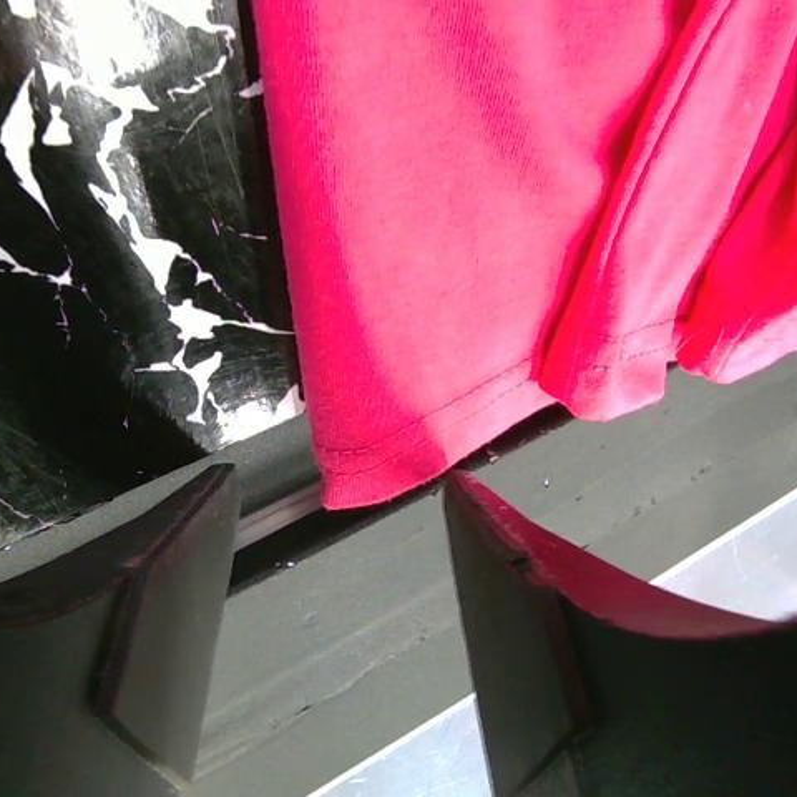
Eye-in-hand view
**Say how far the tool tip is from the cloth located at column 547, row 200.**
around 76 mm

